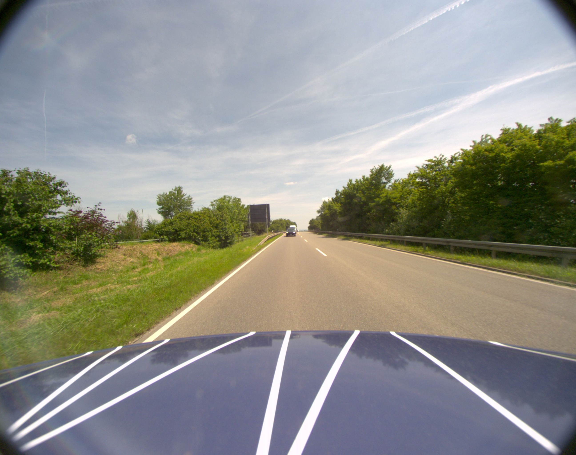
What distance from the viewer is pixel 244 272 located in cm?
793

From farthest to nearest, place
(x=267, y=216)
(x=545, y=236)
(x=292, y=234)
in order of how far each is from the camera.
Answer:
(x=292, y=234)
(x=267, y=216)
(x=545, y=236)

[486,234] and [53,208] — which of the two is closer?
[53,208]

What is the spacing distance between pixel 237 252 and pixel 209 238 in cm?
491

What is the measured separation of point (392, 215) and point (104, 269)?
22.1 metres

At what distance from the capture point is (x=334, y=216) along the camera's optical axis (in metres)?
47.4

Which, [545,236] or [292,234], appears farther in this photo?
[292,234]

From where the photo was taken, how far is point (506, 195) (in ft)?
31.6

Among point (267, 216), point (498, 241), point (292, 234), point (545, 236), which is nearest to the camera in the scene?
point (545, 236)

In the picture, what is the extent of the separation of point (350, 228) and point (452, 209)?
19.0 meters

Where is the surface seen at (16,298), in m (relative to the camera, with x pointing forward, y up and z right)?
(4.96, -1.68, -6.68)

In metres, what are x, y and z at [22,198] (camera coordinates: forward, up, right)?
(5.31, 0.83, -7.00)

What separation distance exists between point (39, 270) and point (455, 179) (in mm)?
18779

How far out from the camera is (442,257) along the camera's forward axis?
9.09 meters

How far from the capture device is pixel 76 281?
254 inches

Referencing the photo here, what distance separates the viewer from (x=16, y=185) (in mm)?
5804

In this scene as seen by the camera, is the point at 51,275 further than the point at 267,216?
No

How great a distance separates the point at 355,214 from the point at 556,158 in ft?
73.2

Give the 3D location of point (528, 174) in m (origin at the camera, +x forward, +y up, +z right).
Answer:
(8.51, 2.32, 10.05)

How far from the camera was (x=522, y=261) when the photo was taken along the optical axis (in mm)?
8329

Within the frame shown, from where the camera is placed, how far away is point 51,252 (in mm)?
6365

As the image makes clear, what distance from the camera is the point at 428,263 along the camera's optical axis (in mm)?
8516

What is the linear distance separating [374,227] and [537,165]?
16885 millimetres
